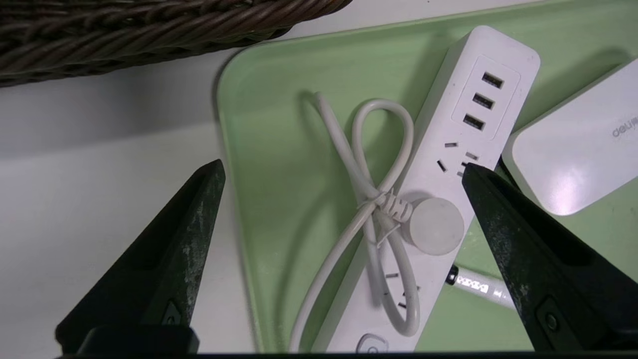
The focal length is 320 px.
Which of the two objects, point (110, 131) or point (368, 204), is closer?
point (368, 204)

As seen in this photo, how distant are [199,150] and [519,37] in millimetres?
238

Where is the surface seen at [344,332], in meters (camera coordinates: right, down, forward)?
(0.015, 0.087, 0.184)

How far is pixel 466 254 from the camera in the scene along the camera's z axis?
21.9 centimetres

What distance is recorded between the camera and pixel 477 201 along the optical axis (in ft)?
0.373

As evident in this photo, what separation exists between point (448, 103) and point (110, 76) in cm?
22.4

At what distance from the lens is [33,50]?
0.121 metres

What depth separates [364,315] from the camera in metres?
0.184

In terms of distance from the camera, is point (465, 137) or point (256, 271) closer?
point (465, 137)

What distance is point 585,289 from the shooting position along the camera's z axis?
0.223 ft

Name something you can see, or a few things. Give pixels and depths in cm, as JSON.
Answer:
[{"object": "power strip", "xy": [438, 189], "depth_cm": 18.8}, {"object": "dark wicker basket", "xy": [164, 40], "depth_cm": 12.7}, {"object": "round plug", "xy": [435, 226], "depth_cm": 17.3}]

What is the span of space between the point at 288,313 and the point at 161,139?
0.479 feet

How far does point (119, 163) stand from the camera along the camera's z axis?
0.217 m

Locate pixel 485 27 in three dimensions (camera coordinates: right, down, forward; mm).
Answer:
(101, -93, 192)

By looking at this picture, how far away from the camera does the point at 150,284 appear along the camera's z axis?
0.069m

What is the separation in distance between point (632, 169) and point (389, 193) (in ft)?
0.500

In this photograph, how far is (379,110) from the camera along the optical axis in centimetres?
22.1
